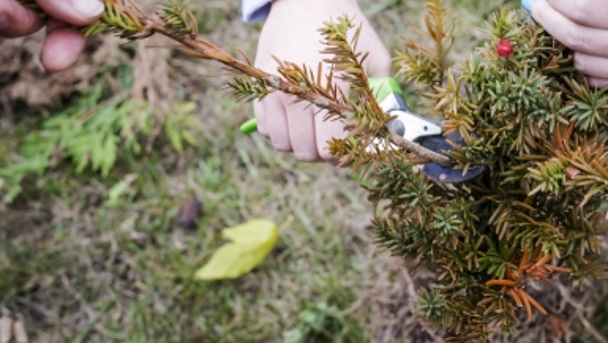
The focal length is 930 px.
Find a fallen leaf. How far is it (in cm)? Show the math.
Pixel: (240, 250)
Opposite edges: (198, 278), (275, 225)
Span in the image = sqrt((275 - 198)^2 + (278 - 225)^2) = 93 px
Physical span: about 10.0 cm
Depth = focal length * physical span / span in the image = 930 * 10.0 / 93 = 100.0 cm
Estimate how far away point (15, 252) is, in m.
1.056
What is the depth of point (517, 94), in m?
0.585
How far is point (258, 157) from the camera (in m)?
1.103
